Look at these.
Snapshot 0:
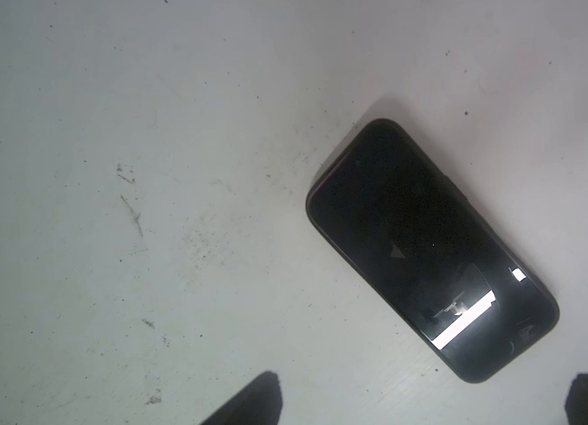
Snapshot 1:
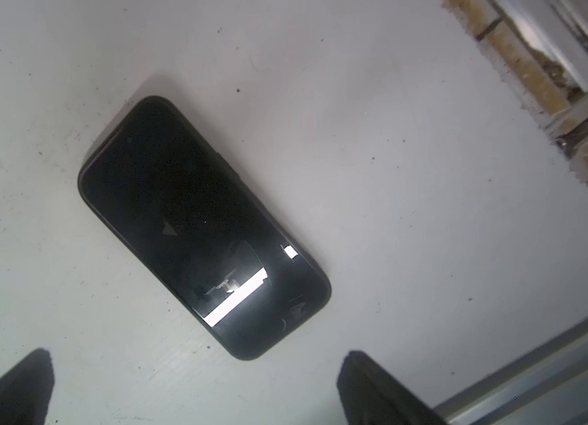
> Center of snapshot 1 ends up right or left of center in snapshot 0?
Right.
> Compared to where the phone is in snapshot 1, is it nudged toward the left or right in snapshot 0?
Right.
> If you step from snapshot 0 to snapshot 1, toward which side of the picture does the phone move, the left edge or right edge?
Left edge.
